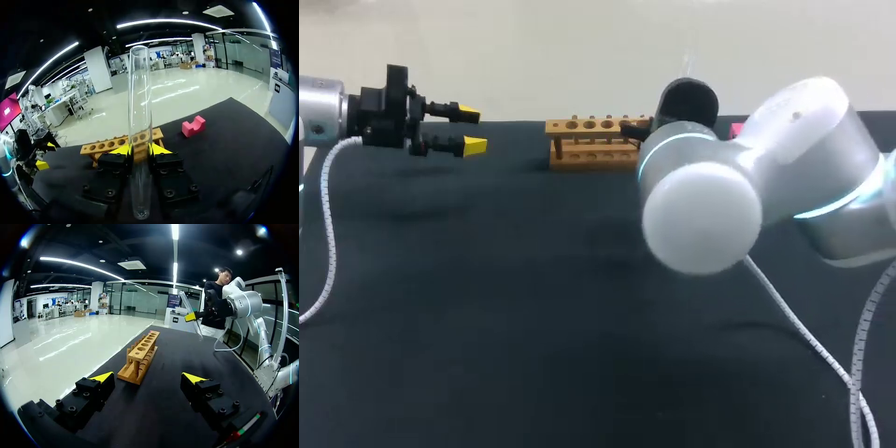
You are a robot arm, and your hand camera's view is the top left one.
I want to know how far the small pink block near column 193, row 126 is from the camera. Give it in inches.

12.1in

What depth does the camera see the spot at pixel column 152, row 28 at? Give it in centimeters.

359.2cm

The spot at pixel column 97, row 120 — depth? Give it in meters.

2.264m

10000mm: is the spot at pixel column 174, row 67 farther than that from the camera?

No

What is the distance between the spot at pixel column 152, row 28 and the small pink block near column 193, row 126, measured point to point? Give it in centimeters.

519.1cm

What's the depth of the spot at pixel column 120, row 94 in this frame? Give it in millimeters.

3704mm

